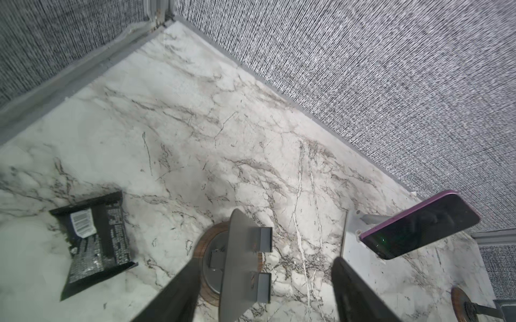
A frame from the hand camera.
> Suppose the black packet @ (94, 236) stays put and the purple-edged phone gets nudged toward it. Seen from the camera, does the purple-edged phone slide left or right?
left
> When rendering a z-buffer whose values increase with distance from the camera, which has the smaller value, the purple-edged phone or the black packet @ (94, 236)?
the black packet
> Which way does the purple-edged phone slide in the picture if it's pulled away from the black packet @ (94, 236), right or left?
right
> A helper must lay a rope straight from the camera to one object. Which requires the shortest rope, the purple-edged phone or the black packet @ (94, 236)?
the black packet
